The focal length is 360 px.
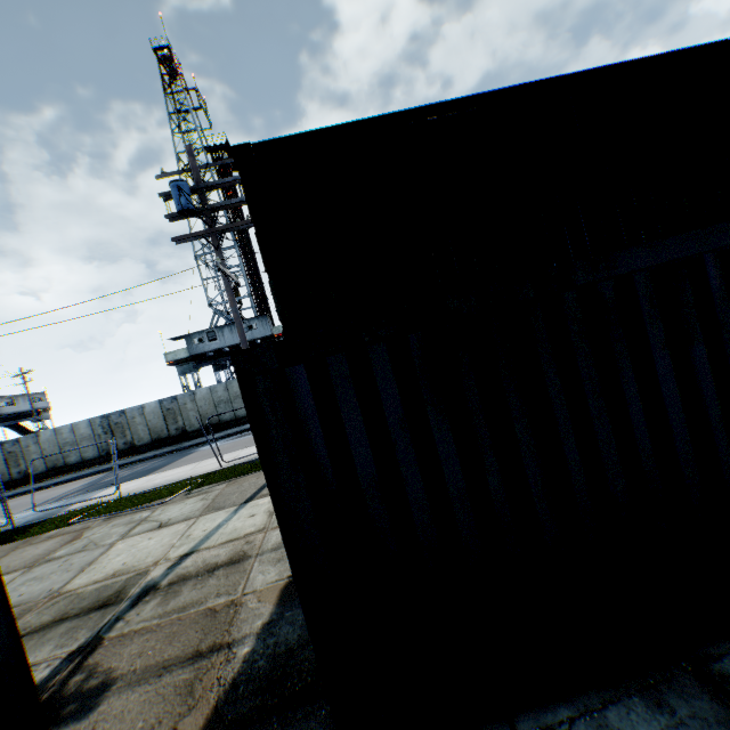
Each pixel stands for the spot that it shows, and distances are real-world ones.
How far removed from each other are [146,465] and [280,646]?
2092cm

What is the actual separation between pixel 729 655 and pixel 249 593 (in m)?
4.96

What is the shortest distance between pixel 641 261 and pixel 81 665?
7.31 metres

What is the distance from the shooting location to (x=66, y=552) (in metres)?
8.87

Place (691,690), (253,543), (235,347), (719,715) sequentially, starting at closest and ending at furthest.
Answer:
(719,715), (691,690), (253,543), (235,347)

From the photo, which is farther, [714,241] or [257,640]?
[257,640]

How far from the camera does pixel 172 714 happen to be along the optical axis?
3396mm

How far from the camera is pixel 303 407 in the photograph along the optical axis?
254cm

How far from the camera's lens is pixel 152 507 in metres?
10.9

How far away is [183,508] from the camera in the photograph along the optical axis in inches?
391

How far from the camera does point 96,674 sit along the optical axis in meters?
4.23

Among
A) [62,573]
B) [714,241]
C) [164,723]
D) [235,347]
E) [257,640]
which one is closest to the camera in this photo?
[714,241]

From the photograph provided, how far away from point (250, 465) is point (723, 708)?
39.6 ft

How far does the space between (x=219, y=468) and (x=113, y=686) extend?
1029 centimetres

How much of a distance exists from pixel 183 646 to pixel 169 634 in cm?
43

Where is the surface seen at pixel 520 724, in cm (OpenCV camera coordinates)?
(108, 250, 254)

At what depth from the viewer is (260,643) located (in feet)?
13.1

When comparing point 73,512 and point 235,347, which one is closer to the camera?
point 73,512

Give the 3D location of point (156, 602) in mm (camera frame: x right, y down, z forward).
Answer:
(-3101, 3543, 5438)

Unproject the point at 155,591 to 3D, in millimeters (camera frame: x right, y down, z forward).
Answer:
(-3320, 3591, 5789)

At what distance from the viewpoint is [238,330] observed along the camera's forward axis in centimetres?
1069

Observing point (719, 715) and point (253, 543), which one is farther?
point (253, 543)

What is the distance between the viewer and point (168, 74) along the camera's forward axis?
34.9m
